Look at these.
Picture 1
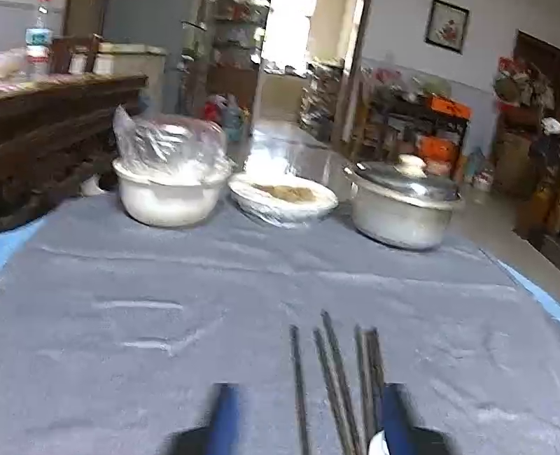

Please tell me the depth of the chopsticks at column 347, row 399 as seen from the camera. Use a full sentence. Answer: The camera is separated from the chopsticks at column 347, row 399 by 35.2 centimeters.
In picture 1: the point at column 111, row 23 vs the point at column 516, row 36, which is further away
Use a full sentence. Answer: Between the point at column 111, row 23 and the point at column 516, row 36, the more distant from the lens is the point at column 516, row 36.
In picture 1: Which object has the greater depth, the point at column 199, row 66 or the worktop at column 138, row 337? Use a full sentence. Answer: Seen from the camera, of the point at column 199, row 66 and the worktop at column 138, row 337 the further one is the point at column 199, row 66.
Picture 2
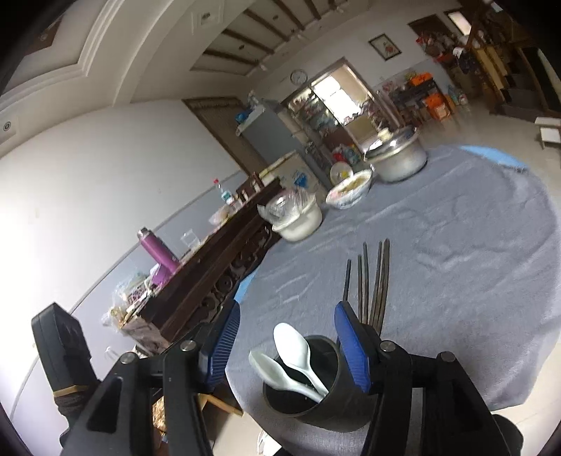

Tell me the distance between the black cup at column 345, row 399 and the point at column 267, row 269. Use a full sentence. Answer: The black cup at column 345, row 399 and the point at column 267, row 269 sit about 58.7 centimeters from each other.
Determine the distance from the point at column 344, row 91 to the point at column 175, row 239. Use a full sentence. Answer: The actual distance between the point at column 344, row 91 and the point at column 175, row 239 is close to 450.4 centimeters.
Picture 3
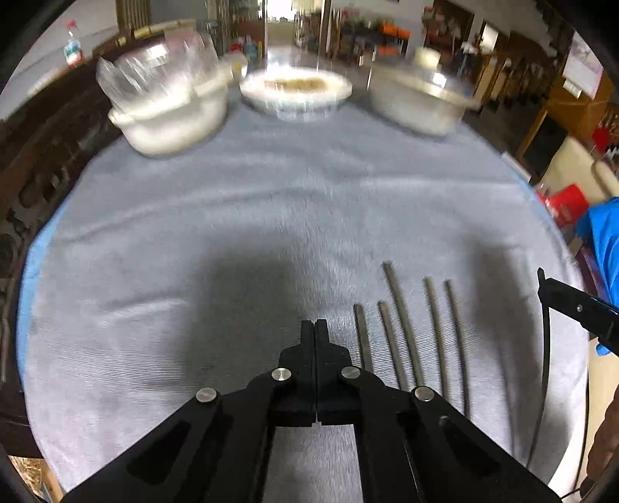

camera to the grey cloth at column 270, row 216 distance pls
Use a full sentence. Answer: In camera coordinates, the grey cloth at column 270, row 216 has a depth of 20.1 centimeters.
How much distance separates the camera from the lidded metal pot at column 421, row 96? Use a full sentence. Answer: The estimated depth of the lidded metal pot at column 421, row 96 from the camera is 26.1 centimeters.
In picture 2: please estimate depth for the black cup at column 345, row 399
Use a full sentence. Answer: The black cup at column 345, row 399 lies at roughly 13.1 centimeters from the camera.
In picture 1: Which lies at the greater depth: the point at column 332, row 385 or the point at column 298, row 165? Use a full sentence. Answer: Of the pair the point at column 332, row 385 and the point at column 298, row 165, the one farther out is the point at column 298, row 165.
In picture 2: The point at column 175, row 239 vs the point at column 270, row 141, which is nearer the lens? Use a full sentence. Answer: Depth-wise, of the point at column 175, row 239 and the point at column 270, row 141, the nearer is the point at column 175, row 239.
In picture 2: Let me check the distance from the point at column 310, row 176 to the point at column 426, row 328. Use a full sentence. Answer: The distance from the point at column 310, row 176 to the point at column 426, row 328 is 270.5 centimeters.
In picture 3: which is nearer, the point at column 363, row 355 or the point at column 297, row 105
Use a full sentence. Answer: Of the point at column 363, row 355 and the point at column 297, row 105, nearest the camera position is the point at column 363, row 355.
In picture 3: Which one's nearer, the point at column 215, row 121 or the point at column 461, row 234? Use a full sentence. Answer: Between the point at column 461, row 234 and the point at column 215, row 121, the nearer to the camera turns out to be the point at column 461, row 234.
